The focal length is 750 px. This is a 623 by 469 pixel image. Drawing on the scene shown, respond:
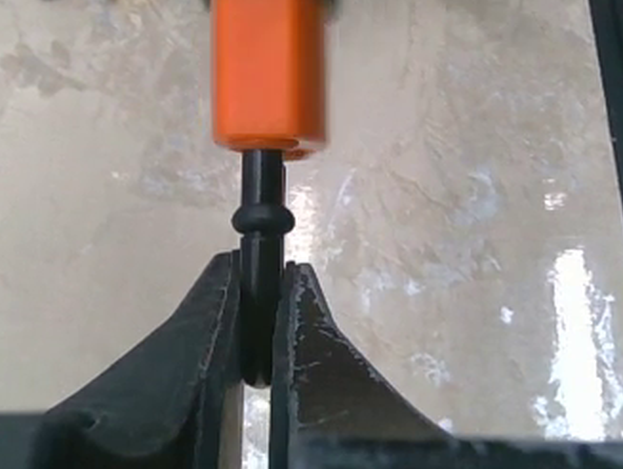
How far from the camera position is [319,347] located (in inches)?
3.92

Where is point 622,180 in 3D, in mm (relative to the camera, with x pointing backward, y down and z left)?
(-441, -32, -185)

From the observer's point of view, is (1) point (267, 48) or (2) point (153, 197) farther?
(2) point (153, 197)

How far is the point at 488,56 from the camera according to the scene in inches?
18.91

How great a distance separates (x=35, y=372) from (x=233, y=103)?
369 mm

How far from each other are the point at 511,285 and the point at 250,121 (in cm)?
33.8

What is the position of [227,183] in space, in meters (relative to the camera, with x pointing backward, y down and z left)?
(-0.468, -0.032, 0.053)

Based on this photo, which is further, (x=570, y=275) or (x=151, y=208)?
(x=151, y=208)

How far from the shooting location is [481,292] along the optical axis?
42.6 cm

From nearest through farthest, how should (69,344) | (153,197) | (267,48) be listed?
(267,48) < (69,344) < (153,197)

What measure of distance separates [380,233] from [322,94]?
1.075 ft

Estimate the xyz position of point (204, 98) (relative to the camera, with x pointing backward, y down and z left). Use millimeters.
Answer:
(-493, -92, 72)

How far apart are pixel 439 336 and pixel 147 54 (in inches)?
10.85

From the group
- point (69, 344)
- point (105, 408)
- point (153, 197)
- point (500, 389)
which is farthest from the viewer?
point (153, 197)

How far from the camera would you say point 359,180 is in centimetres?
45.9

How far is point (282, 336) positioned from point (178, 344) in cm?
1.6

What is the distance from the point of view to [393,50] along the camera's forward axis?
490 millimetres

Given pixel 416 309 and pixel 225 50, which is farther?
pixel 416 309

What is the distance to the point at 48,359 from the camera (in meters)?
0.440

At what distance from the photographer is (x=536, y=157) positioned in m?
0.451

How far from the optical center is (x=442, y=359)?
0.415 m

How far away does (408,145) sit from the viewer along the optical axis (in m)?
0.463

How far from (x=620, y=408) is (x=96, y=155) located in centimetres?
34.6
